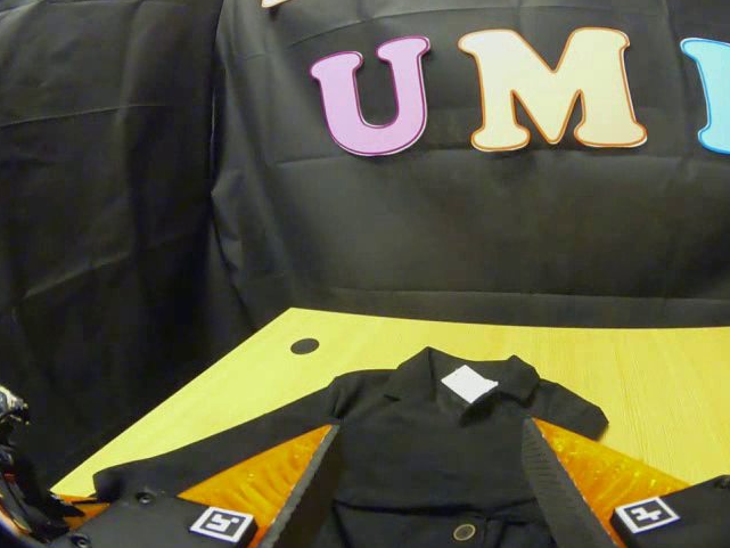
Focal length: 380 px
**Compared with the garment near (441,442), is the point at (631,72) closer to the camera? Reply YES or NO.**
NO

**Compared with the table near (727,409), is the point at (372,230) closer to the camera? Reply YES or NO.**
NO

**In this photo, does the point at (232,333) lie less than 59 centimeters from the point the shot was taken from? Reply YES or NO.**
NO

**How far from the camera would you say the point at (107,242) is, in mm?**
about 660 millimeters

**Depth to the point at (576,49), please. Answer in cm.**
about 49.6 centimeters

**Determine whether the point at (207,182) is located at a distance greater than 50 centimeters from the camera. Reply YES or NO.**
YES

